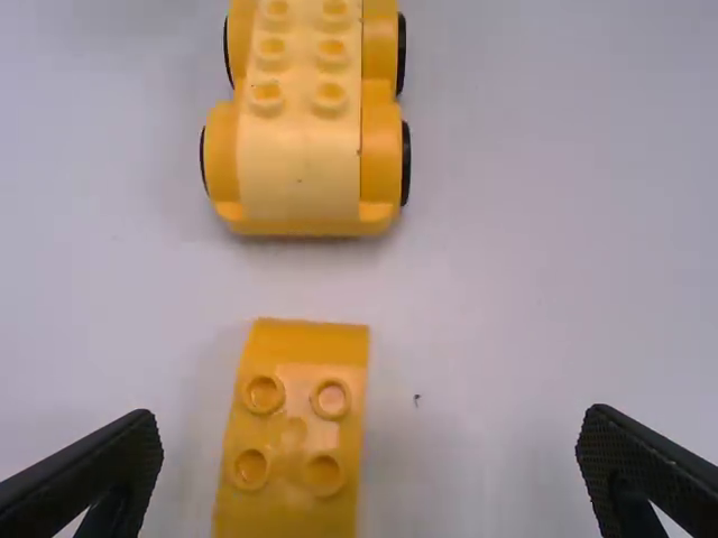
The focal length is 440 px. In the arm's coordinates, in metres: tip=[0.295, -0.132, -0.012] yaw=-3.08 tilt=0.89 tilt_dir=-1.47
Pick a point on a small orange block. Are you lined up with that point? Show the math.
Small orange block: pixel (293, 437)
Spot straight below the gripper: (372, 434)
Offset right in the image ≈ -0.017 m
Offset up in the image ≈ -0.001 m
Image right, in the arm's axes = (cos(yaw), sin(yaw)) = (cos(-3.08), sin(-3.08)) = (-0.998, -0.062)
Image up, in the arm's axes = (-sin(yaw), cos(yaw)) = (0.062, -0.998)
Move = offset right * image right + offset up * image up = -0.017 * (-0.998, -0.062) + (-0.001) * (0.062, -0.998) = (0.017, 0.002) m
New position = tip + move = (0.295, -0.132) + (0.017, 0.002) = (0.312, -0.130) m
Distance to move = sqrt(0.017^2 + 0.002^2) = 0.017 m
Lined up (within 0.02 m)? 0.017 < 0.02, so yes
